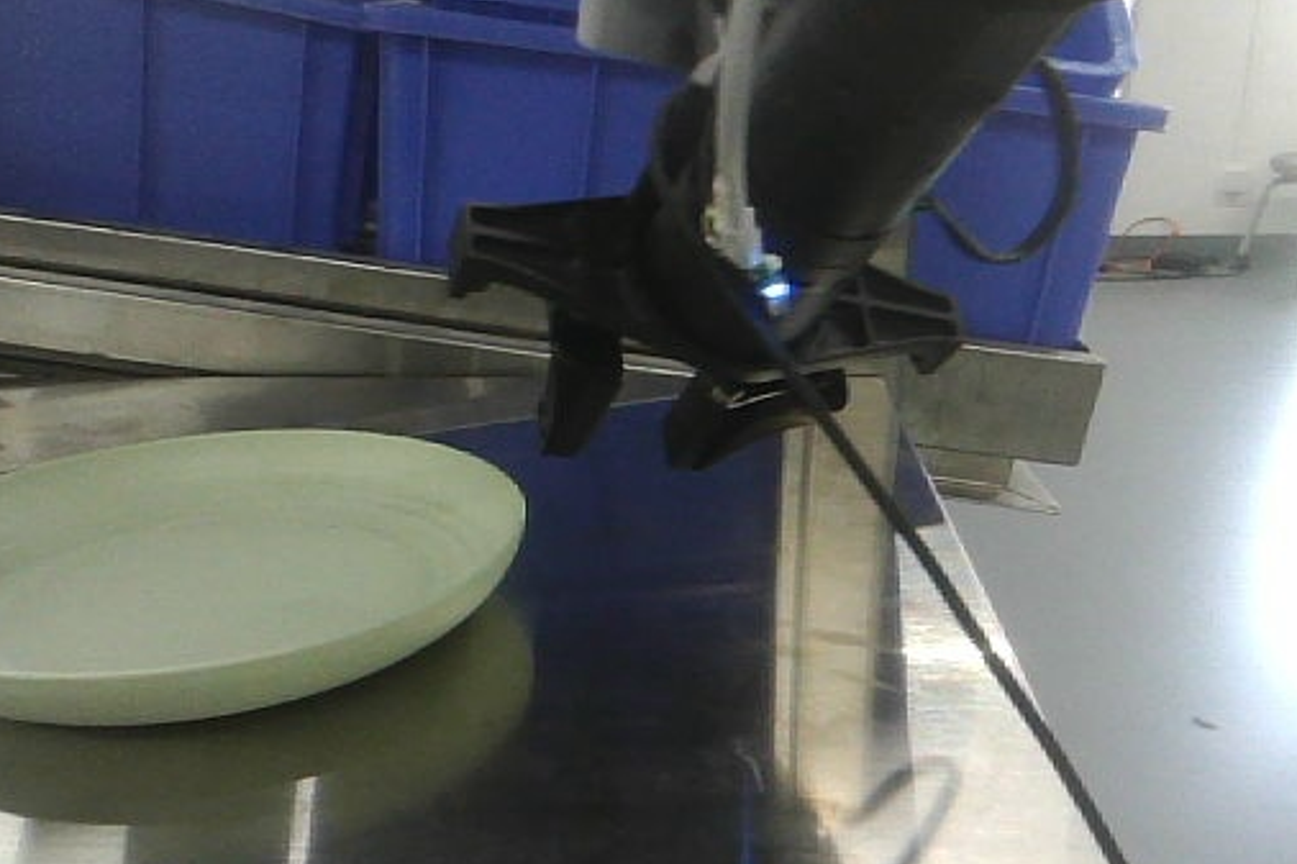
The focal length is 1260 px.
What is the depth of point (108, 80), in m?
0.819
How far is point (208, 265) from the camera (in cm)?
78.0
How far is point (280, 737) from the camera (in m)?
0.381
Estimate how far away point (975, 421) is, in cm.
78.7
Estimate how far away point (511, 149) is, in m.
0.781
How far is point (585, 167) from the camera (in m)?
0.777
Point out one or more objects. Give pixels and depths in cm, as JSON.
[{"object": "stainless steel shelf rail", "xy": [19, 283], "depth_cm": 76.6}]
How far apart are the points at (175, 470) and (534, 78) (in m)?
0.375
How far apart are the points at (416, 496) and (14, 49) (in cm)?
52.8
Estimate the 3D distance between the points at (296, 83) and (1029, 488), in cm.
55.5
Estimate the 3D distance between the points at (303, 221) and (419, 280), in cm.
14.2
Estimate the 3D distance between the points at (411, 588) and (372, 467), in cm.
9.8
